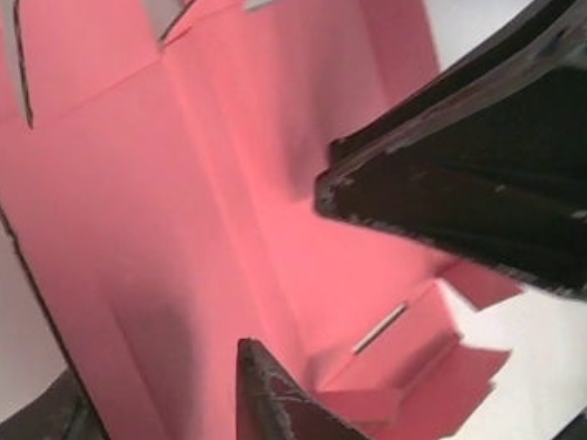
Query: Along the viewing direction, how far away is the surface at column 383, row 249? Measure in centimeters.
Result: 26.5 cm
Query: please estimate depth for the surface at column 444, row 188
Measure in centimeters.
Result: 20.4 cm
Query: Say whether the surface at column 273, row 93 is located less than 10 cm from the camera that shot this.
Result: Nope
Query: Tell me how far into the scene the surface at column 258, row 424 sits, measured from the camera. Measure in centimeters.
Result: 9.7 cm
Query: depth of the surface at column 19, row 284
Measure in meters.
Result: 0.165 m
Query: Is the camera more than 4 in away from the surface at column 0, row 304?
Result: Yep
